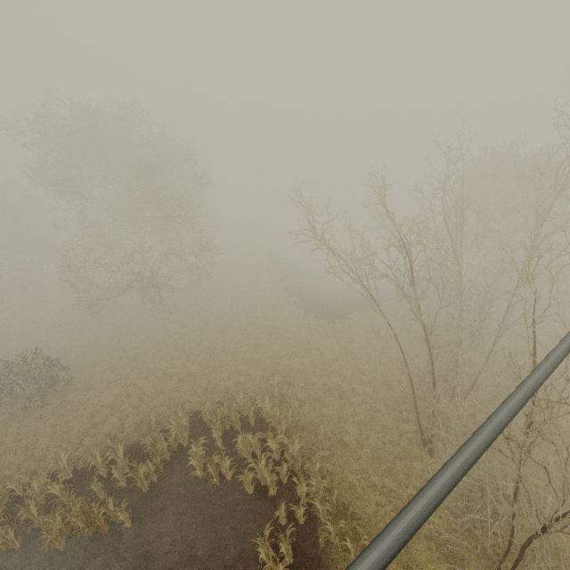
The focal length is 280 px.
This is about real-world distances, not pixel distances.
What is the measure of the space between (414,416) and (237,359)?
38.0 ft

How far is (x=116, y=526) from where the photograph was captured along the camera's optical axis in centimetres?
1133

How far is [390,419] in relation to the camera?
539 inches

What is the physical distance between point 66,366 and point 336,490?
19.3 m

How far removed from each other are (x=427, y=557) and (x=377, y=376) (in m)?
8.34

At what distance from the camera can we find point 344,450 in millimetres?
13055

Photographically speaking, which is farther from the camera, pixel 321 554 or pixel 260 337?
pixel 260 337

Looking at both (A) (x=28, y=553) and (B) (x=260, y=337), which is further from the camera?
(B) (x=260, y=337)

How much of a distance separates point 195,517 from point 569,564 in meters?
12.4

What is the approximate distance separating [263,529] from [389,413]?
7.74 m

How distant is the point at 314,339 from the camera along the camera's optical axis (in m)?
20.8

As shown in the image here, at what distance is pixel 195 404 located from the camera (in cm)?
1474

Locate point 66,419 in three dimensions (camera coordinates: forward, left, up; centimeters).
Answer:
(1653, 1268, -777)

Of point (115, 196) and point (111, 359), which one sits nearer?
point (111, 359)

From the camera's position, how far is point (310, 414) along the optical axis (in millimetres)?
14789

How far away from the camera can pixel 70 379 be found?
64.0 feet

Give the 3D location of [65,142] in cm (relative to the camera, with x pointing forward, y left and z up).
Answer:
(2048, 1578, 1027)

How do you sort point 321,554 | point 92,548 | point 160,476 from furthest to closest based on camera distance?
point 160,476 > point 92,548 > point 321,554

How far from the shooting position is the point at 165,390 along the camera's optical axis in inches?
717

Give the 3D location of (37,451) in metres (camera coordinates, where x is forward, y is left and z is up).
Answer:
(14.65, 12.70, -8.54)

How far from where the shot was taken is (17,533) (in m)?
11.5

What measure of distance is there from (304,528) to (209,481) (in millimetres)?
4525

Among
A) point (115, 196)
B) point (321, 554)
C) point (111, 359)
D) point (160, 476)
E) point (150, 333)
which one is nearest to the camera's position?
point (321, 554)
